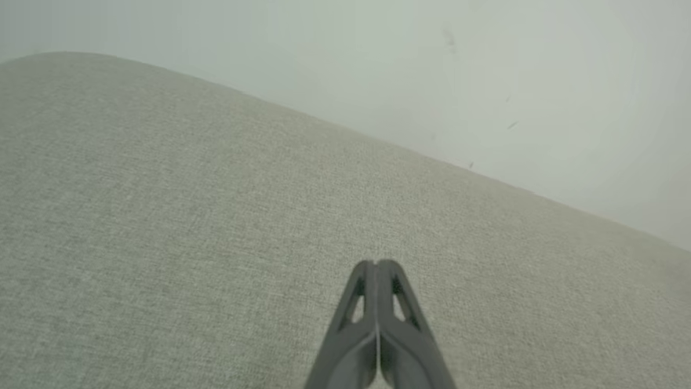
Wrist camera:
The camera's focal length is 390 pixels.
### How do the spot at (285, 30) and the spot at (205, 124) compare, which is closer to the camera?
spot at (205, 124)

### Along the viewing direction, how far away is the spot at (537, 387) in centimetres? Digits only.
17.2

### Which is the closer of the two, the spot at (674, 356) or the spot at (431, 30)?
spot at (674, 356)

### Tell me which of the spot at (347, 21) and the spot at (12, 332) sits nearer to the lens.
spot at (12, 332)

### What's the as-the-crow-flies distance from the spot at (674, 356) to the spot at (285, 30) in centimetres? Digits only.
53.7

